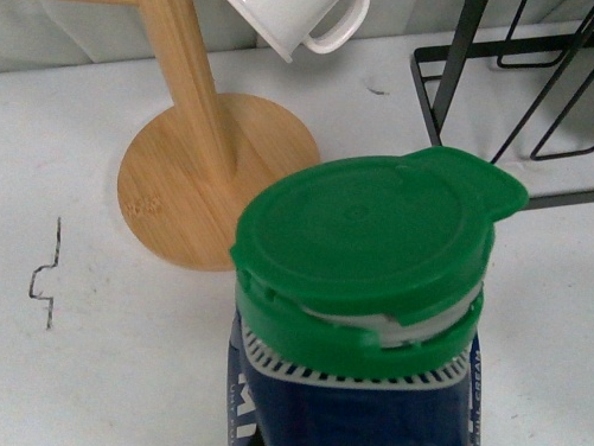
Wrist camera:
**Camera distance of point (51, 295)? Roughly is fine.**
Roughly 273mm from the viewpoint.

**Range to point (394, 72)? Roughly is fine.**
It's roughly 345mm from the lens.

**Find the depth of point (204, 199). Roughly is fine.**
I'd say 284mm.

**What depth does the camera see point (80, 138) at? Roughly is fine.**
The depth is 327mm.

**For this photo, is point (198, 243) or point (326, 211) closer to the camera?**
The closer one is point (326, 211).

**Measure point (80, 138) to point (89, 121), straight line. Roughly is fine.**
Roughly 15mm in a straight line.

